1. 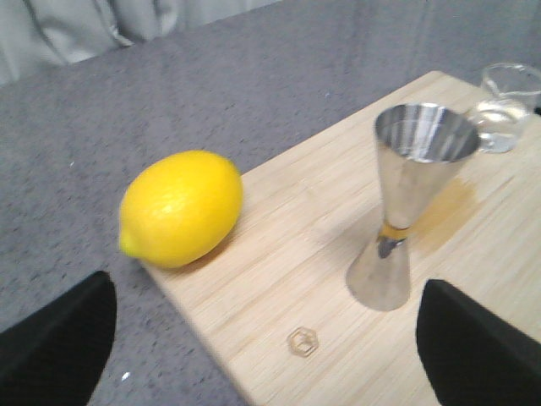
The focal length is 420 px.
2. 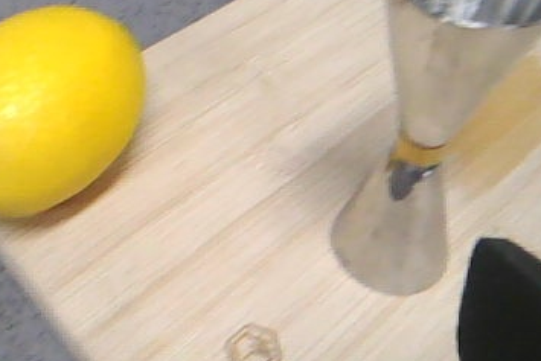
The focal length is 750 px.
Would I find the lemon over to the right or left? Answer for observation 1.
Left.
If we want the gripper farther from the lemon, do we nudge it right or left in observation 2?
Right.
